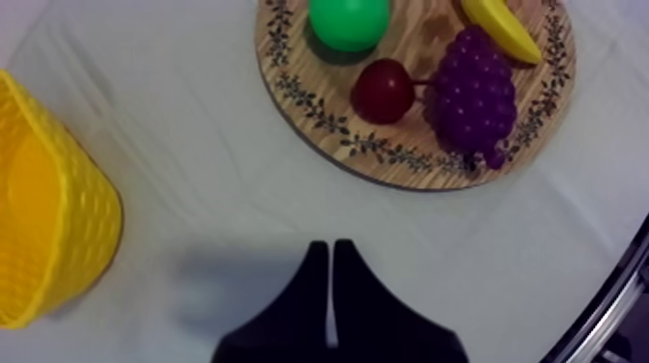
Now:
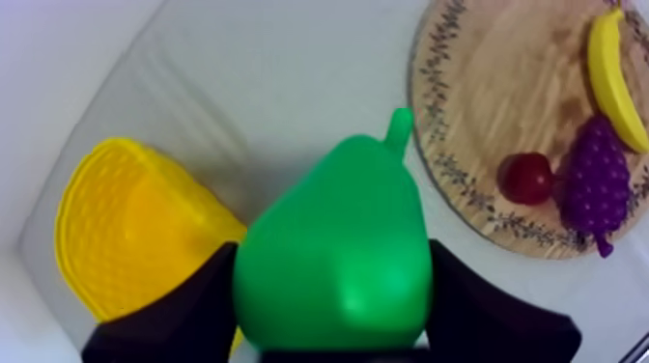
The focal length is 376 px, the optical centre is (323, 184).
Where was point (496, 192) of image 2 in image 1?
[350, 113]
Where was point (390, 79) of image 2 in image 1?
[239, 18]
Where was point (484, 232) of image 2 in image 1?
[337, 157]
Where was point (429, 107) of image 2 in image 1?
[272, 33]
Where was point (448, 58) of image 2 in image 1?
out of view
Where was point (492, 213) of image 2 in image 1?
[346, 136]
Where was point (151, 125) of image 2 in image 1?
[43, 89]
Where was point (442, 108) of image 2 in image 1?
[286, 33]
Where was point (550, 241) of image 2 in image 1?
[428, 167]
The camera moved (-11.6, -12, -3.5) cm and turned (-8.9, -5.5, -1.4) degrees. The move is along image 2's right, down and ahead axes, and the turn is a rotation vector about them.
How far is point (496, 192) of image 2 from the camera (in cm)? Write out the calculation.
In image 1: (350, 113)
Lens distortion: too large to triangulate
Estimated depth ≈ 34.5 cm
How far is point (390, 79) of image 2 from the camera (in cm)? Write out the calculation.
In image 1: (239, 18)
Lens distortion: too large to triangulate
Estimated depth ≈ 36.1 cm
